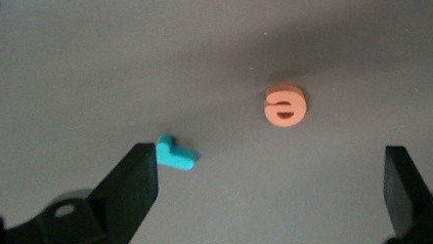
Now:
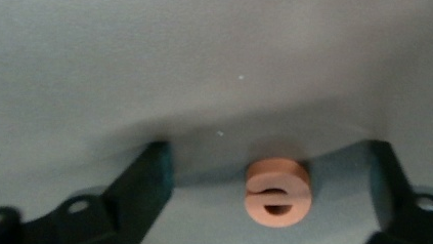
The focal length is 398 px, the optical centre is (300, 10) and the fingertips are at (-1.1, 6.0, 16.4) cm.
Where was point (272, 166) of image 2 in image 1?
[284, 88]
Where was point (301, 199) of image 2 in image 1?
[300, 109]
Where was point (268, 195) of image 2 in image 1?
[280, 105]
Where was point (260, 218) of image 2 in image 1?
[273, 120]
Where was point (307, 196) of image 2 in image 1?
[304, 107]
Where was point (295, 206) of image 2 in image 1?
[296, 113]
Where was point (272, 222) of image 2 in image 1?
[281, 123]
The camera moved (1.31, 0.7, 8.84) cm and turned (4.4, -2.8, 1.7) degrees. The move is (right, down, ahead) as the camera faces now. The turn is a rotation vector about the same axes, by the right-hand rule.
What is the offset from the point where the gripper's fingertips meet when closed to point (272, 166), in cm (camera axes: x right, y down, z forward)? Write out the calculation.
Same point in image 1: (284, 88)
Lens distortion: small
Without the rotation = (284, 88) rotated by (-4.4, 2.8, -1.7) degrees = (306, 120)
Disparity in y = 120 − 166 = -46 px
Pixels from centre = 120 − 10 = 110 px
Depth = (focal length × move down − pixels from centre × move ahead) / disparity = (398 × 0.7 − 110 × 8.84) / (-46) = (278.6 − 972.4) / (-46) = -693.8 / (-46) = 15.1 cm
Right of the camera = (x − centre x) × depth / focal length = (272 − 300) × 15.1 / 398 = -1.1 cm
Down from the camera = (y − centre y) × depth / focal length = (166 − 10) × 15.1 / 398 = 5.9 cm
Offset = (right, down, depth) − fingertips = (-1.1, 5.9, 15.1) − (-1.1, 6.0, 16.4) = (0.0, -0.1, -1.3) cm
Between the fingers? yes
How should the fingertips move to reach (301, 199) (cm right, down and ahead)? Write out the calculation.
Same point in image 1: (300, 109)
Lens distortion: small
Without the rotation = (300, 109) rotated by (-4.4, 2.8, -1.7) degrees = (323, 142)
Disparity in y = 142 − 199 = -57 px
Pixels from centre = 142 − 10 = 132 px
Depth = (focal length × move down − pixels from centre × move ahead) / disparity = (398 × 0.7 − 132 × 8.84) / (-57) = (278.6 − 1166.88) / (-57) = -888.28 / (-57) = 15.6 cm
Right of the camera = (x − centre x) × depth / focal length = (301 − 300) × 15.6 / 398 = 0.0 cm
Down from the camera = (y − centre y) × depth / focal length = (199 − 10) × 15.6 / 398 = 7.4 cm
Offset = (right, down, depth) − fingertips = (0.0, 7.4, 15.6) − (-1.1, 6.0, 16.4) = (1.1, 1.4, -0.8) cm
Between the fingers? maybe
